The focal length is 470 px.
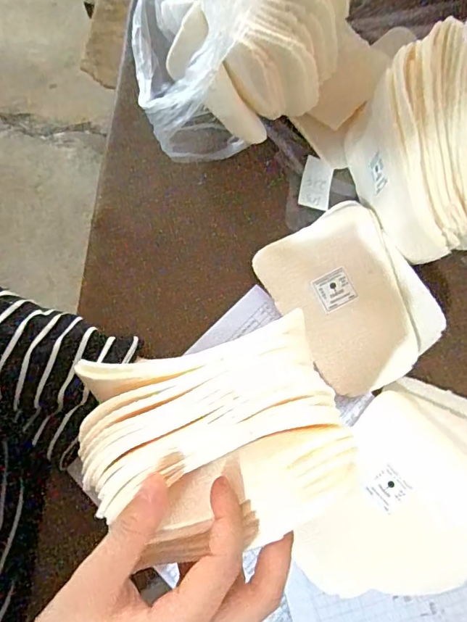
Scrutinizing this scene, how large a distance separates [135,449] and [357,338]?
0.648 feet

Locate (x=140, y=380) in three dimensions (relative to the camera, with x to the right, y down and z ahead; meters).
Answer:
(-0.051, 0.039, 0.260)

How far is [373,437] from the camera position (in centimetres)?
35.9

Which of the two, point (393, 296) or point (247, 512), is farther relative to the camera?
point (393, 296)

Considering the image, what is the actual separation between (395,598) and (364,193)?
312 mm

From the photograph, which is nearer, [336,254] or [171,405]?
[171,405]

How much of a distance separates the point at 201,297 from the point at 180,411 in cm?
15.8

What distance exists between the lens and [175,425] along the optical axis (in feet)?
0.826

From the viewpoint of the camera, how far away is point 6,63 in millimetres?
1224

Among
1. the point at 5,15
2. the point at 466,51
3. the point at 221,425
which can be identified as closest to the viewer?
the point at 221,425

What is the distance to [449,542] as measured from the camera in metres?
0.324

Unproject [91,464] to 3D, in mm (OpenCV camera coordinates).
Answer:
(-77, 83, 255)

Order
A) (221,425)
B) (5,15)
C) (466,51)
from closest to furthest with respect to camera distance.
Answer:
(221,425) < (466,51) < (5,15)

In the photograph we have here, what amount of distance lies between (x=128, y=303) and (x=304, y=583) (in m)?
0.251

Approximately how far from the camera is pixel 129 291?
395 millimetres

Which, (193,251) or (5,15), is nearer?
(193,251)

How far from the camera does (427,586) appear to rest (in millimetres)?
334

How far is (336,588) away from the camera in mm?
339

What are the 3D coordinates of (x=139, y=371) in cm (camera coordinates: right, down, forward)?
(-5.2, 3.4, 26.2)

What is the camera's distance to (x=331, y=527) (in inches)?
13.86

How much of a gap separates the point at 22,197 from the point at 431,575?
1155 millimetres

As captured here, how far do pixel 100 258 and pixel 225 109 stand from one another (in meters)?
0.159

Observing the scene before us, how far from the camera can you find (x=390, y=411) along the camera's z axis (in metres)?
0.360
